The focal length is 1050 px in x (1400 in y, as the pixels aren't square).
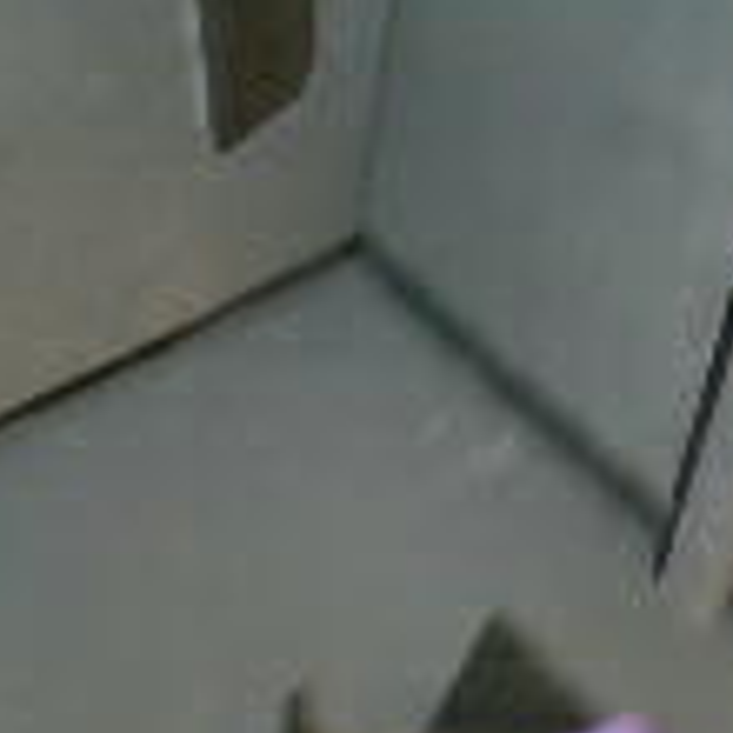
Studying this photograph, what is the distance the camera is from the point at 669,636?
0.434 m

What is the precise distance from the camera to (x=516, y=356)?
0.518 m

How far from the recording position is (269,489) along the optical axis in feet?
1.505

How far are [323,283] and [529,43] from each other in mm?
143

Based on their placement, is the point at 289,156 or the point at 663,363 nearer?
the point at 663,363

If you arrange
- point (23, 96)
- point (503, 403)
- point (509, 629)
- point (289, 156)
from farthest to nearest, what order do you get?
point (289, 156)
point (503, 403)
point (23, 96)
point (509, 629)

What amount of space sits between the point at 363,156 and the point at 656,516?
22.2 centimetres

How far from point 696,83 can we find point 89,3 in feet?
0.947

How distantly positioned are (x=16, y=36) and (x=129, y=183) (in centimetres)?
6.8

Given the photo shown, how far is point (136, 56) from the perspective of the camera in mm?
511

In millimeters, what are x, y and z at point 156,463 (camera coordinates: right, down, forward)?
(-92, 33, 461)

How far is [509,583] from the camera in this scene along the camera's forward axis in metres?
0.442

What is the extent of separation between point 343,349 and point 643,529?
0.162m

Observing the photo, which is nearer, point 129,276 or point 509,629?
point 509,629

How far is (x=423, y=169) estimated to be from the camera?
57.0 cm

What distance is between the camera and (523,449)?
19.63 inches

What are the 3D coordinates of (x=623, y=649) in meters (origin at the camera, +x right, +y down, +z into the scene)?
(0.107, 0.089, 0.426)

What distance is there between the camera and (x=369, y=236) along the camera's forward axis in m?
0.576

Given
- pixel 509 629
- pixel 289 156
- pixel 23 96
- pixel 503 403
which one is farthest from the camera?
pixel 289 156

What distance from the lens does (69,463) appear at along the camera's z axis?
45.5 centimetres

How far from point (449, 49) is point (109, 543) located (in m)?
0.282

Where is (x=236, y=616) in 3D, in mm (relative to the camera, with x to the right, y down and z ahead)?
(-51, 75, 412)
